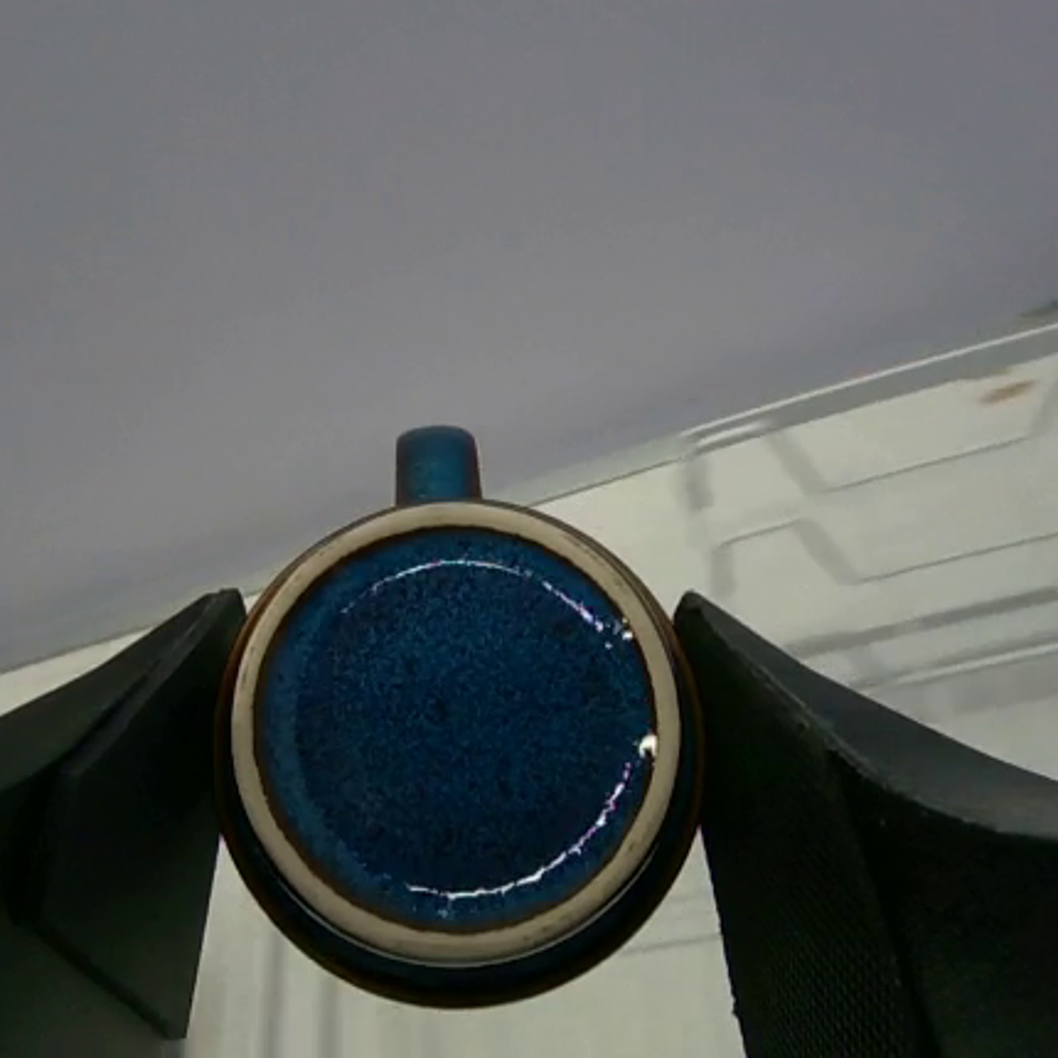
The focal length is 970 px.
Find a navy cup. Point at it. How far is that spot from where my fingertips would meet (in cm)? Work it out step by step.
Where the fingertips would meet: pixel (455, 599), depth ≈ 14.9 cm
Navy cup: pixel (458, 739), depth ≈ 11.3 cm
Ahead = object depth − fingertip depth = 11.3 − 14.9 = -3.6 cm
Right of the fingertips ≈ 0.1 cm
Down from the fingertips ≈ 1.2 cm
Straight-line distance = √(ahead² + right² + down²) = √((-3.6)² + 0.1² + 1.2²) = 3.8 cm
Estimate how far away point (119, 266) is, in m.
0.51
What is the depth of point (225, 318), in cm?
54.4
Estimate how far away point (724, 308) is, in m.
0.59
